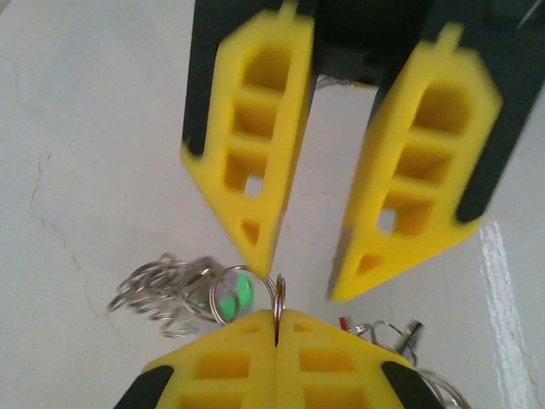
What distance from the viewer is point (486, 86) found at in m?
0.07

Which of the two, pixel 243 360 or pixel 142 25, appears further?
pixel 142 25

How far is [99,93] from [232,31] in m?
0.36

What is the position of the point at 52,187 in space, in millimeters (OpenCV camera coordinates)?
(-212, -16, 319)

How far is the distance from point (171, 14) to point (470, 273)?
437 millimetres

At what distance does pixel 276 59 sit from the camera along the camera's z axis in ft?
0.25

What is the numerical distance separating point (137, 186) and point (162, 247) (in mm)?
70

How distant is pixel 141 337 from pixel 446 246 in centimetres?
22.5

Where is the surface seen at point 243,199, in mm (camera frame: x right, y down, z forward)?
(-7, -1, 81)

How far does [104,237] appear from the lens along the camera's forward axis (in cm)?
28.2

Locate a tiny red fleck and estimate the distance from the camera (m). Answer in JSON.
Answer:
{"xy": [342, 322], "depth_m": 0.215}

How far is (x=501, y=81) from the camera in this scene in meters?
0.07

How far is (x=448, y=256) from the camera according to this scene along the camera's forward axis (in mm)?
224

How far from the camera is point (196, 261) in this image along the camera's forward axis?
253 millimetres

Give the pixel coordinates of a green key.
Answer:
[228,296]

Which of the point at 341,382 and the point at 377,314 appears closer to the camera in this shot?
the point at 341,382

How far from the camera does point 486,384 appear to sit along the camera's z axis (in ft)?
0.62

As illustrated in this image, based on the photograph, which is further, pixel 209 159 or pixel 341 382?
pixel 209 159

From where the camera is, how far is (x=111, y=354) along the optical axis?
0.23 m
